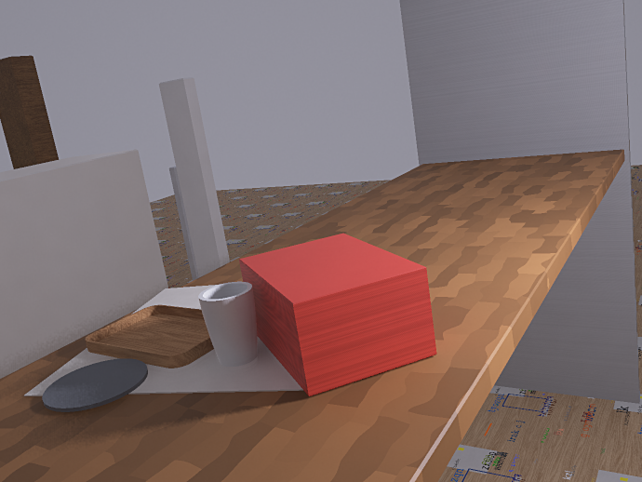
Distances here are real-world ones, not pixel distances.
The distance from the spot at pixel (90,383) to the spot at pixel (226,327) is 154 millimetres.
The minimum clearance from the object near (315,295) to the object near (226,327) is 5 millimetres.
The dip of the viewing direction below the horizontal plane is 14 degrees.
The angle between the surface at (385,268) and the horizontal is 0 degrees.
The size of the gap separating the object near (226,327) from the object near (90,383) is 73 millimetres.
